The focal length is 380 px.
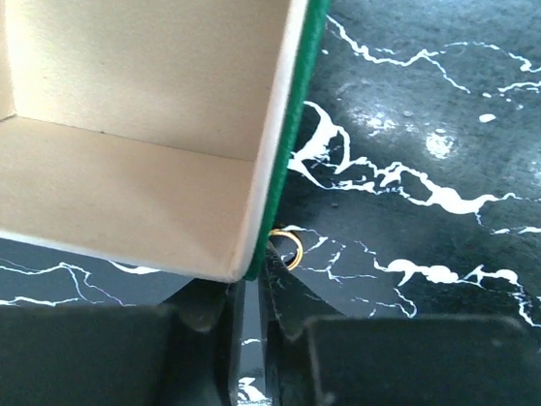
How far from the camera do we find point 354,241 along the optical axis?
148 millimetres

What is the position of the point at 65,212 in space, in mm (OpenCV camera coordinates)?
(-46, 2, 83)

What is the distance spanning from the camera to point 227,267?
0.080 m

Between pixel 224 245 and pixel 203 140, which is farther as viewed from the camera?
pixel 203 140

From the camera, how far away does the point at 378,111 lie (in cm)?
12.3

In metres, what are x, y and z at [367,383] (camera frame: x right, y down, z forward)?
(0.008, 0.015, 0.031)

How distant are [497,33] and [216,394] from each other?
12.0 cm

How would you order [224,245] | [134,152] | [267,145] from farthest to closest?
[134,152] > [224,245] > [267,145]

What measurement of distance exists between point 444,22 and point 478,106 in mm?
29

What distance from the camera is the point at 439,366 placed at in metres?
0.032

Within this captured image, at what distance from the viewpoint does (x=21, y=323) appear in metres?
0.033

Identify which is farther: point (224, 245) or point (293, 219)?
point (293, 219)

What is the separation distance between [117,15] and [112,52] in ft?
0.035

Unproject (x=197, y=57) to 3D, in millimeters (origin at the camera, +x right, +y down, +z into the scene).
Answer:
(-22, -43, 110)

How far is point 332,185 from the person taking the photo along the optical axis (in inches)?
5.37

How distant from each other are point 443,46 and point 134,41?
9.1 centimetres

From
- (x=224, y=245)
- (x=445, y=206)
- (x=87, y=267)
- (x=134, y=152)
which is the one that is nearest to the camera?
(x=224, y=245)

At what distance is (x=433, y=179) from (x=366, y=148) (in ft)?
0.089

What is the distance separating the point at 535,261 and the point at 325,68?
0.113 meters

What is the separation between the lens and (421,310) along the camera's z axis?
16.5 cm

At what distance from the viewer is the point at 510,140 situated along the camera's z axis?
0.413 feet

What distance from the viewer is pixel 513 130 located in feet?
0.407
